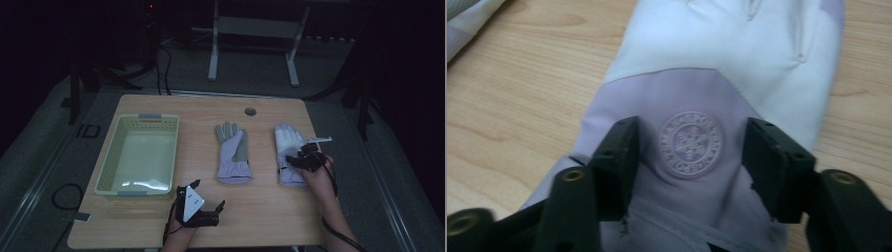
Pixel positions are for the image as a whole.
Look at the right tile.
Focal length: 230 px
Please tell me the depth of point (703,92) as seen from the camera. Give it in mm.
104
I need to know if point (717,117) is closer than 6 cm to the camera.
No.
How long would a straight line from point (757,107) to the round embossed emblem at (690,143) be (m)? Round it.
0.04
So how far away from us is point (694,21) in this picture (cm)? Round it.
13
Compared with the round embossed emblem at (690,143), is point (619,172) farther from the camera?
No.
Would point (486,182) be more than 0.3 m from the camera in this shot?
No.
